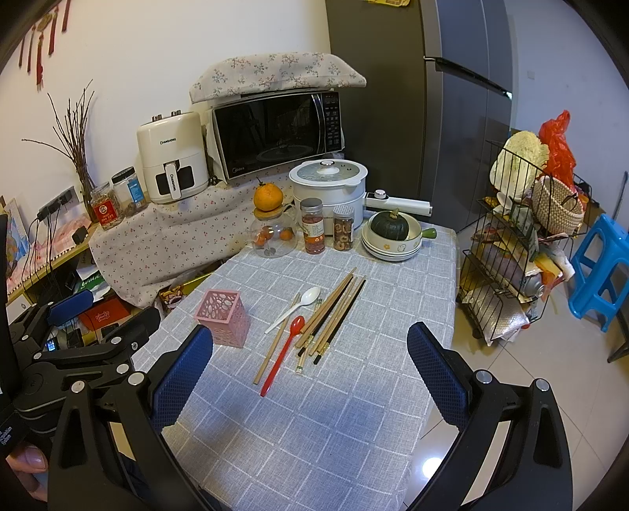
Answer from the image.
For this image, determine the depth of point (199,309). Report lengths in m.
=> Roughly 0.421 meters.
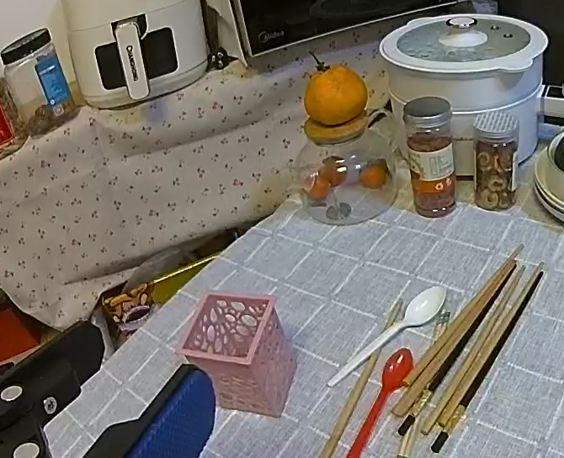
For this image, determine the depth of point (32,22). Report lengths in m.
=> Roughly 0.924 meters.
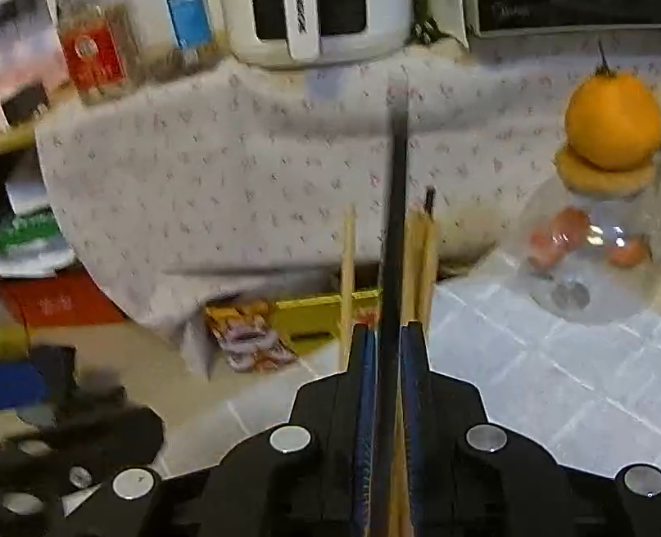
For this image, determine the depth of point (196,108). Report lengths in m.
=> Roughly 0.569 meters.
